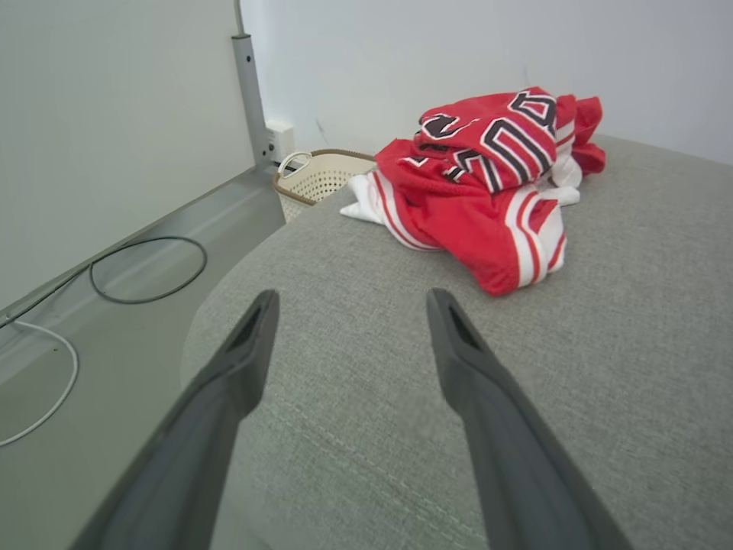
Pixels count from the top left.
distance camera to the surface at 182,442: 6 cm
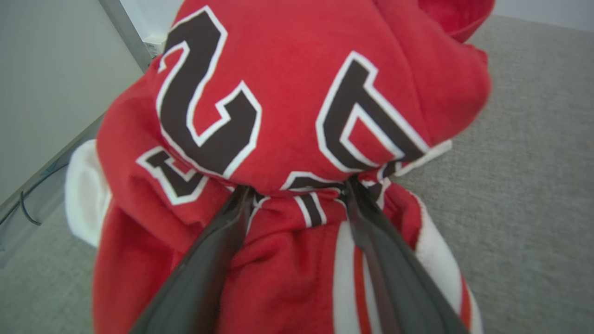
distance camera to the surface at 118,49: 57 cm
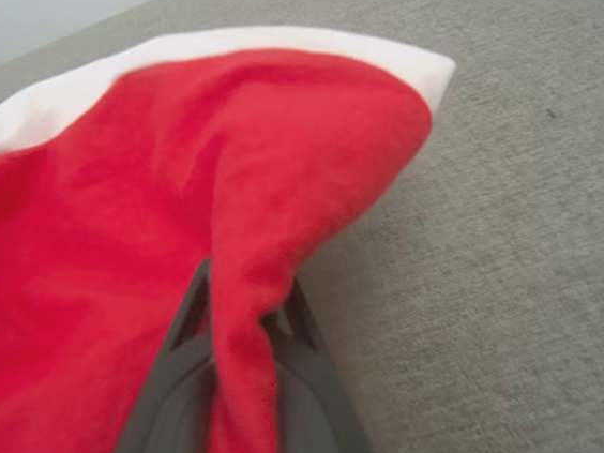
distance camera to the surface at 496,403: 12 cm
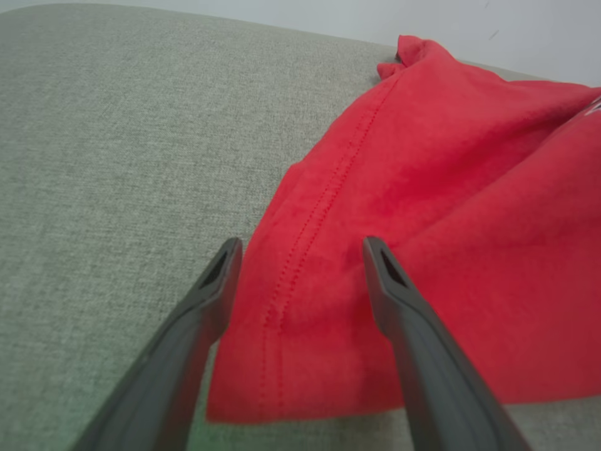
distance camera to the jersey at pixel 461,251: 12 cm
